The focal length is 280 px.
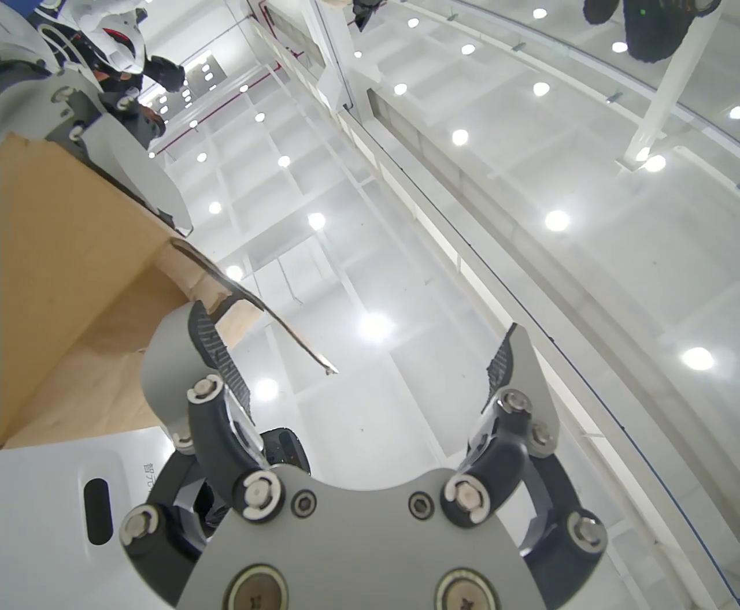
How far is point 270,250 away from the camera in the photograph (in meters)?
6.320

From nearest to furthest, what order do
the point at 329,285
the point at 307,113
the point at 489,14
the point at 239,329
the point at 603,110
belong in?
the point at 239,329
the point at 603,110
the point at 489,14
the point at 329,285
the point at 307,113

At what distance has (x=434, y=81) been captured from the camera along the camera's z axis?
460.2 centimetres

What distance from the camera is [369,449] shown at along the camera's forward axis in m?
4.608

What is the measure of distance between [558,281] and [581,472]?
2.772m

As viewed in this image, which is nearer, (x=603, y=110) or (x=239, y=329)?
(x=239, y=329)

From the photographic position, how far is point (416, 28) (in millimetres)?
4795

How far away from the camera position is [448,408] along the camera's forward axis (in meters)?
4.432

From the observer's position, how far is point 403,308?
5324 millimetres

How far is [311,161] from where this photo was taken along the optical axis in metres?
6.300

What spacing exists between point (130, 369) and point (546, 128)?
5.341m

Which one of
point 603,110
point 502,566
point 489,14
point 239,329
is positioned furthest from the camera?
point 489,14

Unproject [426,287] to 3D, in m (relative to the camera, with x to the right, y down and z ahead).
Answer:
(1.284, -0.462, 5.313)

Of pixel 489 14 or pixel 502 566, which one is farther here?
pixel 489 14

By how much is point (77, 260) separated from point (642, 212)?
5.053 meters

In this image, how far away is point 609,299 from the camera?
3.463 metres

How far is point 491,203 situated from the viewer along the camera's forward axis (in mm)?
4327

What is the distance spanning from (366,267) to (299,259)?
152.0 centimetres

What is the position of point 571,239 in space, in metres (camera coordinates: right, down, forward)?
(2.976, -1.025, 3.772)

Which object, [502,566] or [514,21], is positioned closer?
[502,566]

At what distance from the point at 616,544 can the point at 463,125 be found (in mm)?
6635

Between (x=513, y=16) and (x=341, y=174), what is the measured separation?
3832 mm

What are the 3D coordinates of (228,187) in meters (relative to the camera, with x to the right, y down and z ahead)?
(-3.149, -2.988, 6.499)
